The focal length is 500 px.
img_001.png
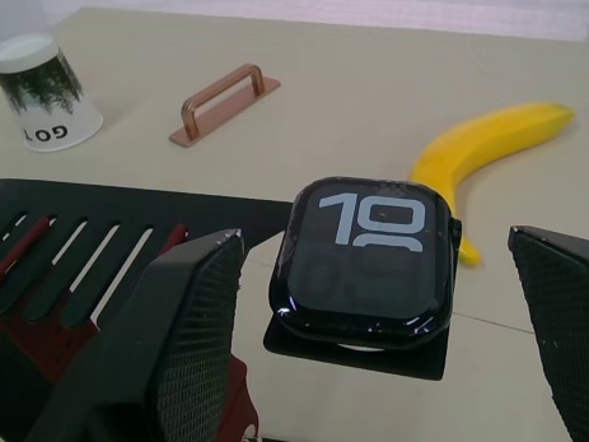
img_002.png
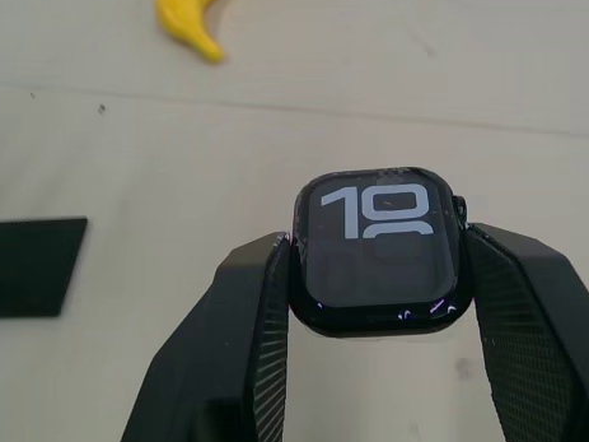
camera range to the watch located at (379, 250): 9.6 cm
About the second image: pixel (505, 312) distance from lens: 7.7 cm
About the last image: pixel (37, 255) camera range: 23.9 cm
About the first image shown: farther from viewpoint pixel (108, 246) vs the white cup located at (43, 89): The white cup located at (43, 89)
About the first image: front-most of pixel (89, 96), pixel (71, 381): Pixel (71, 381)
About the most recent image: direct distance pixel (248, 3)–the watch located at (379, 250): 32.4 cm
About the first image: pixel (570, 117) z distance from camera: 39.4 cm
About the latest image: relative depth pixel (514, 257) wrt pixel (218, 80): -23.7 cm
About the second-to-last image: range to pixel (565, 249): 8.2 cm
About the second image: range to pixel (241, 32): 34.4 cm
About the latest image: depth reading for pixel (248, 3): 36.7 cm
